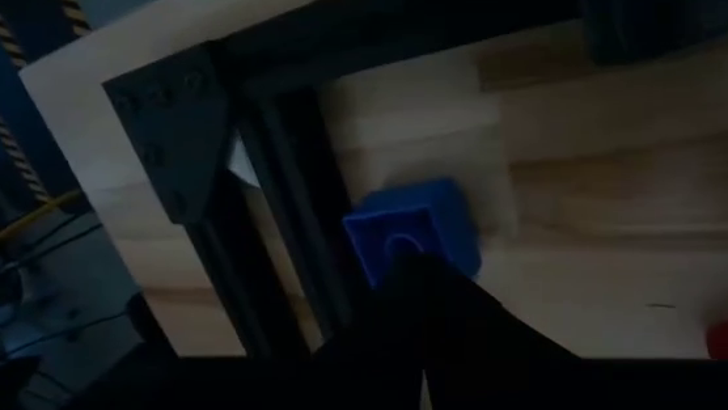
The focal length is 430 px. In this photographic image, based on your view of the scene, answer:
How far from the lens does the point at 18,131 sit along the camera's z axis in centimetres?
210.2

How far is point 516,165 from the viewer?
0.120m

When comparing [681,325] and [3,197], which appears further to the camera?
[3,197]

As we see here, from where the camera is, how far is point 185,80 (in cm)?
13.6

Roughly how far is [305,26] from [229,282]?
0.381 ft

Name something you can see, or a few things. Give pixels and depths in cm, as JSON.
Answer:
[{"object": "small blue block", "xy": [410, 227], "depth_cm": 12.5}, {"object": "dark frame rail", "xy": [284, 169], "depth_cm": 13.9}]

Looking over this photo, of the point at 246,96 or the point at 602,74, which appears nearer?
the point at 602,74

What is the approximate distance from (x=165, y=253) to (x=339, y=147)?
0.146 meters

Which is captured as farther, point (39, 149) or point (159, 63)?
point (39, 149)

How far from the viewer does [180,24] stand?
0.159 meters

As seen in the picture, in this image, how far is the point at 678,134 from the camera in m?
0.097

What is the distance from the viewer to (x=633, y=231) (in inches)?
4.40

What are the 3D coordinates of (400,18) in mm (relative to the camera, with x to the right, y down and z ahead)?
(8, -43, 98)

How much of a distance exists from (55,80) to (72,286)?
2.833 metres

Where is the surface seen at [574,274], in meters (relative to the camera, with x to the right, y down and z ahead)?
(0.064, 0.021, 0.126)

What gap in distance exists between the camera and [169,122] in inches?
5.92

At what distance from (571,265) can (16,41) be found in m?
2.325

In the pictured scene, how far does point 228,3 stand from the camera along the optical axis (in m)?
0.145
